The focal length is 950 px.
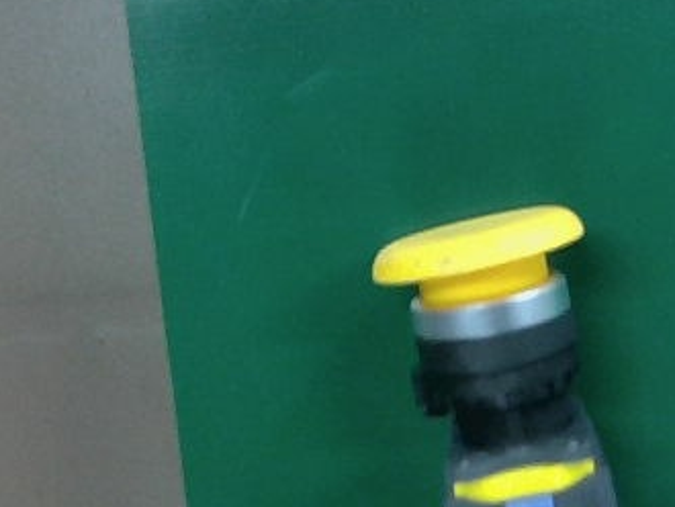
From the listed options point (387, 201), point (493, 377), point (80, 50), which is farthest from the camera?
point (80, 50)

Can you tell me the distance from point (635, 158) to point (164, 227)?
93 millimetres

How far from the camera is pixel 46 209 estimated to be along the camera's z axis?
0.898 feet

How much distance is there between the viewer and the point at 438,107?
18.2 centimetres

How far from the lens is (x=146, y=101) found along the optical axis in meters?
0.190

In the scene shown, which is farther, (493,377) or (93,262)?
(93,262)

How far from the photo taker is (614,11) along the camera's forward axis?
6.88 inches

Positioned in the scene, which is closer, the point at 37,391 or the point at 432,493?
the point at 432,493

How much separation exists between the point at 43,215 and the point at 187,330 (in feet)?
0.324

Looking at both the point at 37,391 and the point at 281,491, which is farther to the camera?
the point at 37,391

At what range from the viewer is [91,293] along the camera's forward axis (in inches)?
10.79

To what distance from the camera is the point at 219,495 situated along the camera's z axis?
0.197m

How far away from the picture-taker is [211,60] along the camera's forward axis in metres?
0.187

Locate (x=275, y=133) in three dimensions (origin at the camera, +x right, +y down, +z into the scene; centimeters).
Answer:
(-1.2, -2.4, 18.7)

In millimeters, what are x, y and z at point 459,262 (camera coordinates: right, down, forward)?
(21, 2, 162)

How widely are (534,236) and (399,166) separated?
0.108ft

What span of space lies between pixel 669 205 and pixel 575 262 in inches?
0.83

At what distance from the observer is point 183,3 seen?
18.7 cm

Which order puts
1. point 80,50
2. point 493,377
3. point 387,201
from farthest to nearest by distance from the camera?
point 80,50 → point 387,201 → point 493,377

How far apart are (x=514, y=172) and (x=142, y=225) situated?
0.125 m

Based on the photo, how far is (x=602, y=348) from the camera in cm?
18.2

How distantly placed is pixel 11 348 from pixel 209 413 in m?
0.107

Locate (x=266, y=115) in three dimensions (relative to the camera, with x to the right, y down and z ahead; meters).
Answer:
(-0.014, -0.027, 0.187)
